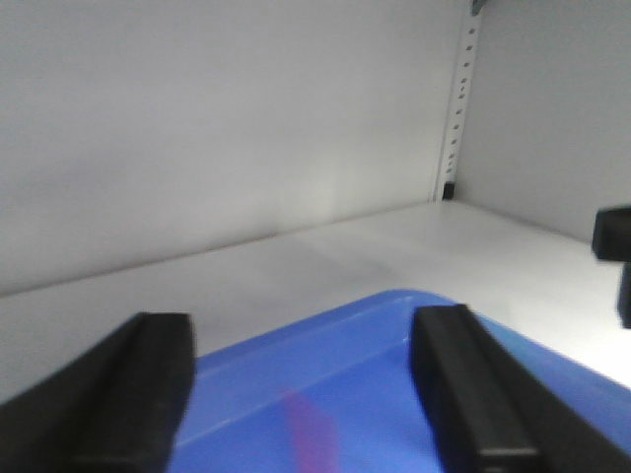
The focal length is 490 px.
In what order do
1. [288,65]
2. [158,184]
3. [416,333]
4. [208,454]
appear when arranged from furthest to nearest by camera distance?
[288,65] → [158,184] → [208,454] → [416,333]

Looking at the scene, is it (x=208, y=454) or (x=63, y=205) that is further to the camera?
(x=63, y=205)

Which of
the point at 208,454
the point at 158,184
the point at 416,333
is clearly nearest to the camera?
the point at 416,333

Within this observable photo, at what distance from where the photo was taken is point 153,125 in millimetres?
393

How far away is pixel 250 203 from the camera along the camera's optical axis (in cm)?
47.5

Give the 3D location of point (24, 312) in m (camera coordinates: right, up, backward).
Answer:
(-0.193, -0.068, -0.339)

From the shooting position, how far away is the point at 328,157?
0.517 metres

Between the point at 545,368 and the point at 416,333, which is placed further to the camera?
the point at 545,368

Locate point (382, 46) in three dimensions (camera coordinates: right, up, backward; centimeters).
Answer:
(8.3, 17.8, -51.4)

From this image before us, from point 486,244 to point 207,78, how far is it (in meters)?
0.329

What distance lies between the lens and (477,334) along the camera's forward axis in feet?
0.315

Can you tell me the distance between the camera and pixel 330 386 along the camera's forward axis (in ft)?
0.928

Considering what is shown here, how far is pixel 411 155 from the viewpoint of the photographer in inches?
23.57

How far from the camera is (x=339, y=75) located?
0.492 metres

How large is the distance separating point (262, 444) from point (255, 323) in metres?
0.110

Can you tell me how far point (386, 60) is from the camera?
52.5cm

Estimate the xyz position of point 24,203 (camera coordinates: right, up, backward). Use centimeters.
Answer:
(-20.2, 0.8, -35.3)

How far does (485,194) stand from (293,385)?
0.438 m

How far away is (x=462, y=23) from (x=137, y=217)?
433 mm

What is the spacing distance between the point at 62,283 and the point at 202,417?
0.675 feet

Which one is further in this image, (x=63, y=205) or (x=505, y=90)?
(x=505, y=90)

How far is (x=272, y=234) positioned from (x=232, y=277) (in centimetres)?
10.7

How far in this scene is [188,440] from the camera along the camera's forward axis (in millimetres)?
239
